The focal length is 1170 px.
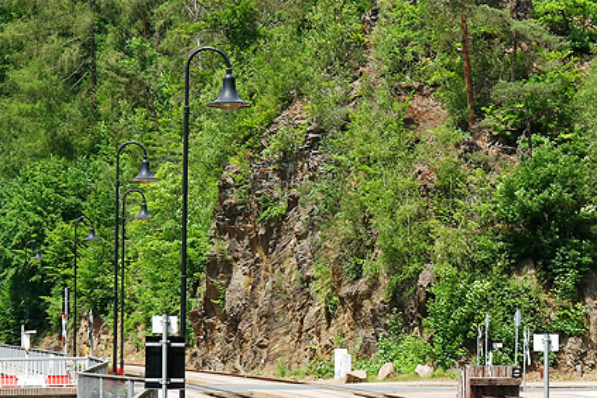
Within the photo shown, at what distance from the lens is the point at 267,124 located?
75.3 m

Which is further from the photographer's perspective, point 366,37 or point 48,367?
point 366,37

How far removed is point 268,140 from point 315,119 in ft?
12.0

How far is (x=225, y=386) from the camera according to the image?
53.1 meters

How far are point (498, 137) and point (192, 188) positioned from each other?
21.4 m

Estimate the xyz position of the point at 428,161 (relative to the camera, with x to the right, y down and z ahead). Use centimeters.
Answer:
(726, -210, 6518)

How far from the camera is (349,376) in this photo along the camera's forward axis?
2263 inches

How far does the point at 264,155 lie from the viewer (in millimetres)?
73155

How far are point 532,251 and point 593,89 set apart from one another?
9884 mm

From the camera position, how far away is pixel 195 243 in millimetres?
73410

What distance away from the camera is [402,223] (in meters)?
62.7

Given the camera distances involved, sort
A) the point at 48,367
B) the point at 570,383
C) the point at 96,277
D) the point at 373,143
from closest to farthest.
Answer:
the point at 48,367 → the point at 570,383 → the point at 373,143 → the point at 96,277

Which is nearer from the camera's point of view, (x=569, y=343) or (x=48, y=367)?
(x=48, y=367)

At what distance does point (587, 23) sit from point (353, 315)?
25.0 metres

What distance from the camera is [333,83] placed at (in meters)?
72.6

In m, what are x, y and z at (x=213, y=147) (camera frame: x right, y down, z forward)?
(-5.43, -3.33, 76.66)

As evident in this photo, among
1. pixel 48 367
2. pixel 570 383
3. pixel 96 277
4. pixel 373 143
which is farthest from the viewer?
pixel 96 277

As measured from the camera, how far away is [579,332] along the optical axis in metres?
59.3

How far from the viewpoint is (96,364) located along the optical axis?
124 feet

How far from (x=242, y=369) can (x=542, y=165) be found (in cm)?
2172

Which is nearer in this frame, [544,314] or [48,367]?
[48,367]

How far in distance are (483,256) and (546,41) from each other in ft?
44.6

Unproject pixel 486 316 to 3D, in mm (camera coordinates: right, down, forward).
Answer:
(8784, 5516, 54242)
